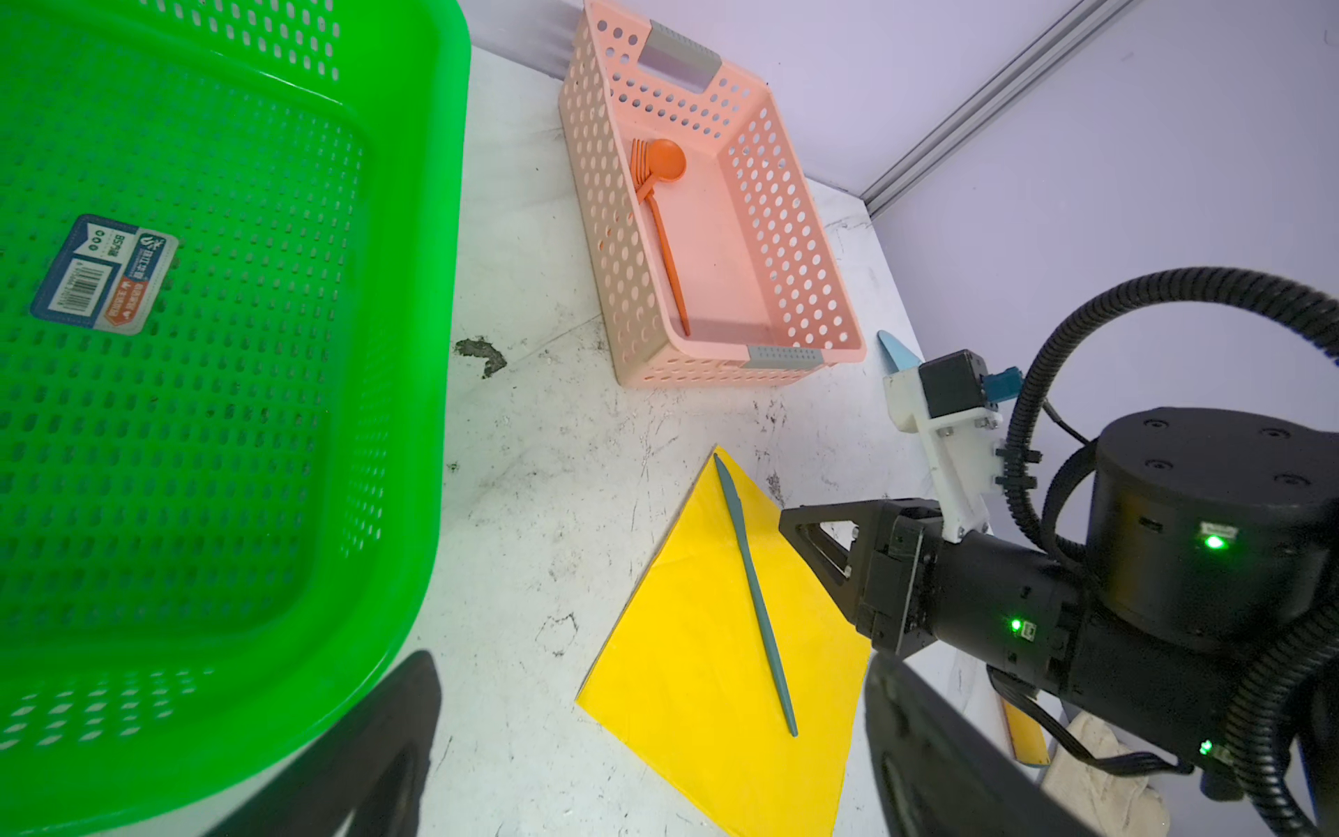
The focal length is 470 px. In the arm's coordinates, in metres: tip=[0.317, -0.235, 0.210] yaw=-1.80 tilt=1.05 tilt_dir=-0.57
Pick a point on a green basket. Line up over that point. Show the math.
Green basket: at (220, 451)
Spot straight below the gripper: (461, 684)
Gap right in the image ~ -0.125 m
Gap up in the image ~ 0.090 m
Image right, in the arm's axes = (cos(yaw), sin(yaw)) = (cos(-1.80), sin(-1.80)) = (-0.227, -0.974)
Image up, in the arm's axes = (-sin(yaw), cos(yaw)) = (0.974, -0.227)
Move = gap right * image right + gap up * image up = -0.125 * (-0.227, -0.974) + 0.090 * (0.974, -0.227) = (0.116, 0.101) m
Goal = tip + move = (0.317, -0.235) + (0.116, 0.101) = (0.433, -0.134) m
Distance to move = sqrt(0.116**2 + 0.101**2) = 0.154 m
Lined up before the move (within 0.02 m)? 0.154 >= 0.02, so no
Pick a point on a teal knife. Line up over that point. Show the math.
Teal knife: at (727, 483)
Spot straight below the gripper: (461, 684)
Gap right in the image ~ 0.174 m
Gap up in the image ~ 0.128 m
Image right, in the arm's axes = (cos(yaw), sin(yaw)) = (cos(-1.80), sin(-1.80)) = (-0.227, -0.974)
Image up, in the arm's axes = (-sin(yaw), cos(yaw)) = (0.974, -0.227)
Move = gap right * image right + gap up * image up = 0.174 * (-0.227, -0.974) + 0.128 * (0.974, -0.227) = (0.085, -0.199) m
Goal = tip + move = (0.317, -0.235) + (0.085, -0.199) = (0.402, -0.434) m
Distance to move = sqrt(0.085**2 + (-0.199)**2) = 0.216 m
Lined up before the move (within 0.02 m)? 0.216 >= 0.02, so no
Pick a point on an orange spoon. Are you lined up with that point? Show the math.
Orange spoon: at (657, 158)
Spot straight below the gripper: (461, 684)
Gap right in the image ~ 0.098 m
Gap up in the image ~ 0.411 m
Image right, in the arm's axes = (cos(yaw), sin(yaw)) = (cos(-1.80), sin(-1.80)) = (-0.227, -0.974)
Image up, in the arm's axes = (-sin(yaw), cos(yaw)) = (0.974, -0.227)
Move = gap right * image right + gap up * image up = 0.098 * (-0.227, -0.974) + 0.411 * (0.974, -0.227) = (0.378, -0.189) m
Goal = tip + move = (0.317, -0.235) + (0.378, -0.189) = (0.695, -0.424) m
Distance to move = sqrt(0.378**2 + (-0.189)**2) = 0.423 m
Lined up (within 0.02 m)? 0.423 >= 0.02, so no
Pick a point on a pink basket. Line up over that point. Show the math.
Pink basket: at (760, 280)
Spot straight below the gripper: (461, 684)
Gap right in the image ~ 0.226 m
Gap up in the image ~ 0.337 m
Image right, in the arm's axes = (cos(yaw), sin(yaw)) = (cos(-1.80), sin(-1.80)) = (-0.227, -0.974)
Image up, in the arm's axes = (-sin(yaw), cos(yaw)) = (0.974, -0.227)
Move = gap right * image right + gap up * image up = 0.226 * (-0.227, -0.974) + 0.337 * (0.974, -0.227) = (0.277, -0.297) m
Goal = tip + move = (0.317, -0.235) + (0.277, -0.297) = (0.594, -0.532) m
Distance to move = sqrt(0.277**2 + (-0.297)**2) = 0.406 m
Lined up before the move (within 0.02 m)? 0.406 >= 0.02, so no
